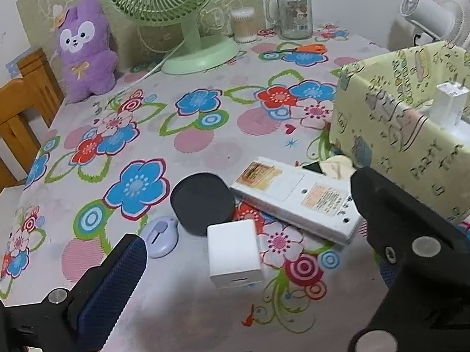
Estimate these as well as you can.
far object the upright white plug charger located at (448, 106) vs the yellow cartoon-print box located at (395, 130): The upright white plug charger.
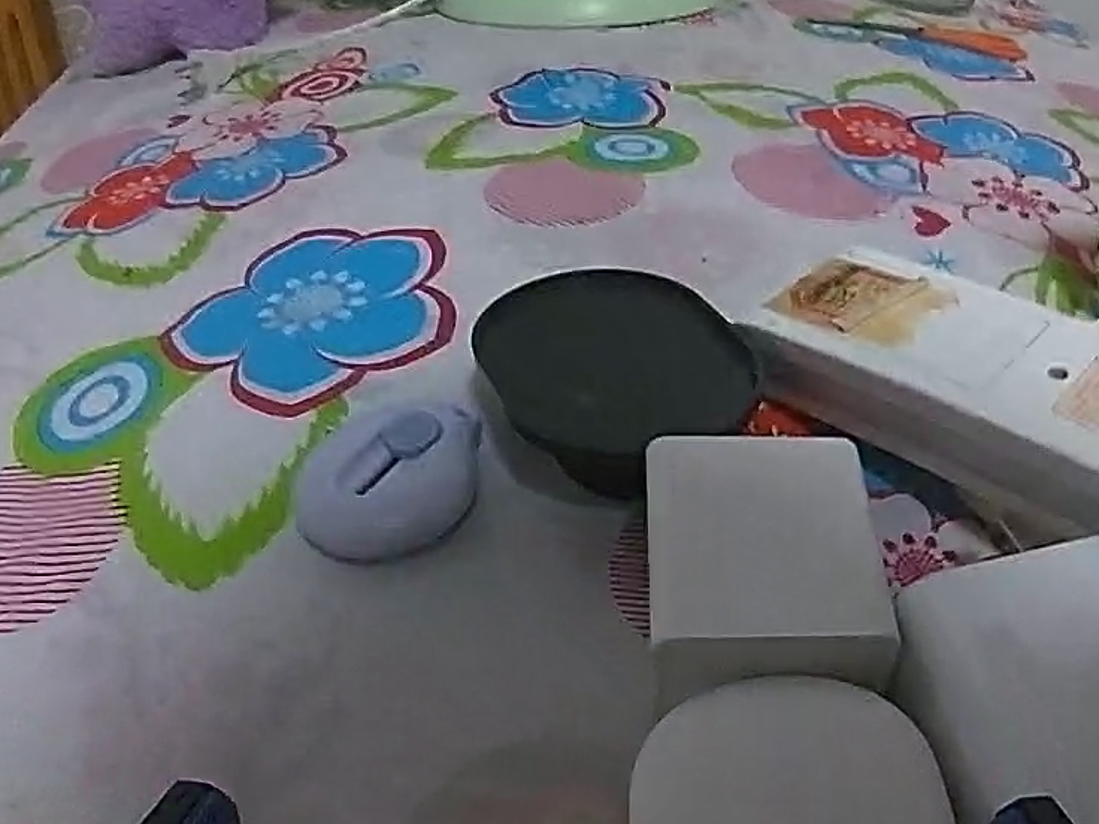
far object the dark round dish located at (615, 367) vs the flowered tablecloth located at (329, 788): The dark round dish.
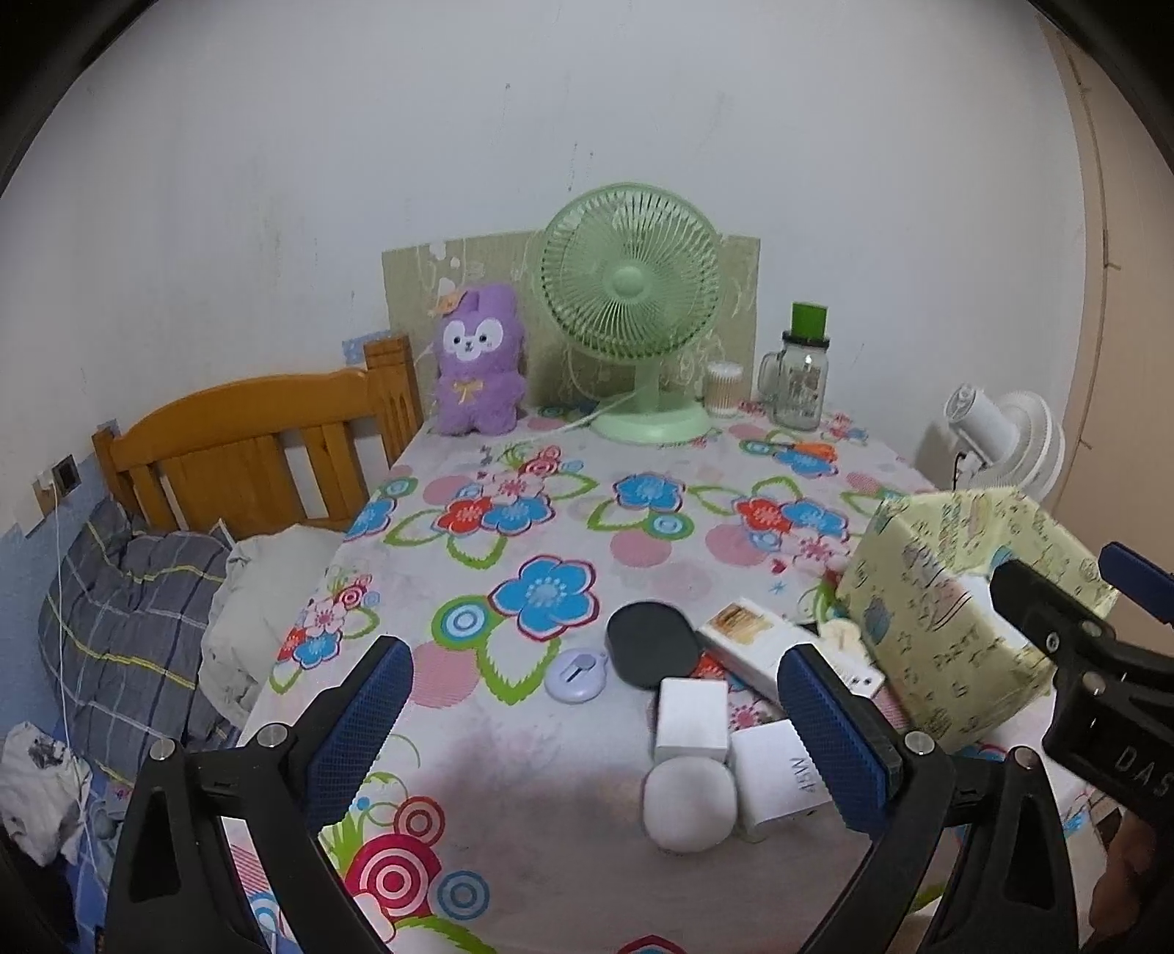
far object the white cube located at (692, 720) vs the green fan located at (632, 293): The green fan.
